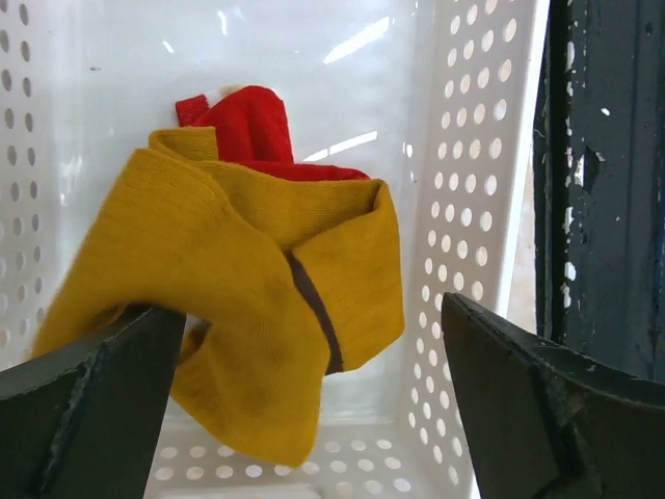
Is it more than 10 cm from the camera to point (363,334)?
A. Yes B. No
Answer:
A
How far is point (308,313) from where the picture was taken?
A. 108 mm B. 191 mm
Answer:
B
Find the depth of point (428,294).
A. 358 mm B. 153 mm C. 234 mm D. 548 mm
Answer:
C
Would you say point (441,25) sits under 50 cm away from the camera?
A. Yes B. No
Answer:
A
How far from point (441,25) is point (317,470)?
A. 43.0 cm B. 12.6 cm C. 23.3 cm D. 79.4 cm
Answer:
C
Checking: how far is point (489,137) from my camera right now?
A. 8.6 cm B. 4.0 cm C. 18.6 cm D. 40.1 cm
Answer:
C
